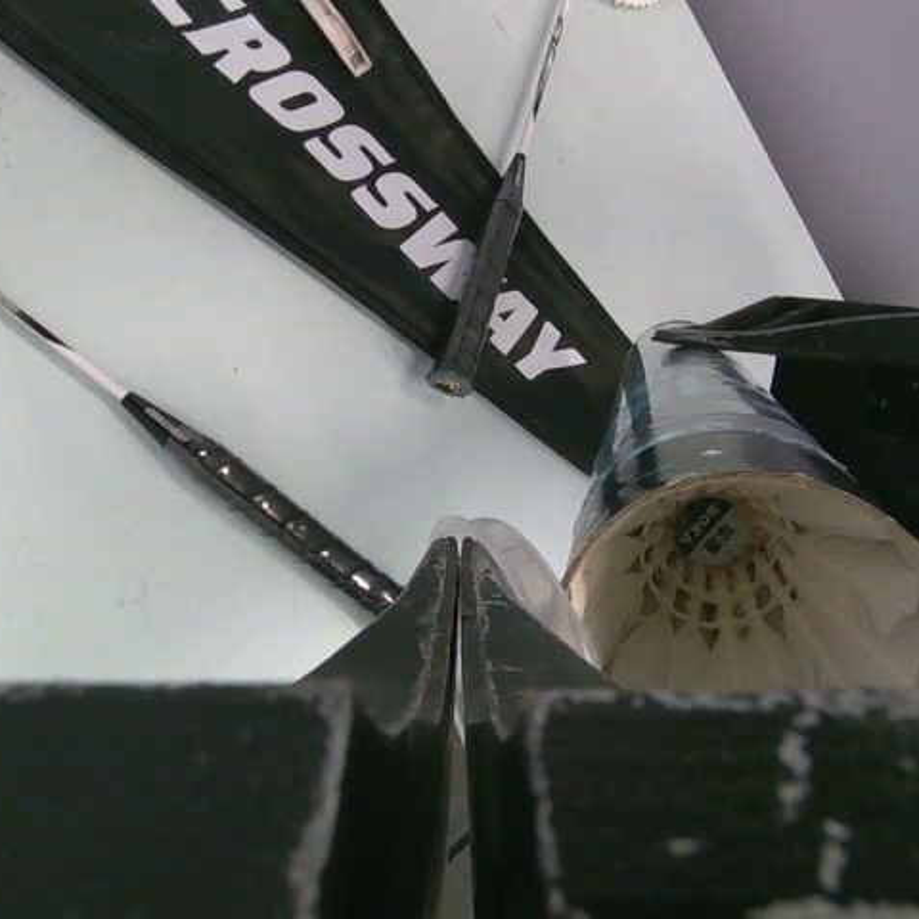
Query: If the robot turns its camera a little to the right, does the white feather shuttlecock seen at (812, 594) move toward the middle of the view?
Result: Yes
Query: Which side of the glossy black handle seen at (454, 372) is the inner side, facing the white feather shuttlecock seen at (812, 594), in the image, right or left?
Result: Right
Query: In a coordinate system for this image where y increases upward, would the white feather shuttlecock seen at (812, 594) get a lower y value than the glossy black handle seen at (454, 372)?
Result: Yes
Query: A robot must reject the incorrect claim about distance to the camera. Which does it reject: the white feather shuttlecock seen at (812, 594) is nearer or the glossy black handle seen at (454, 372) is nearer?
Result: The glossy black handle is nearer
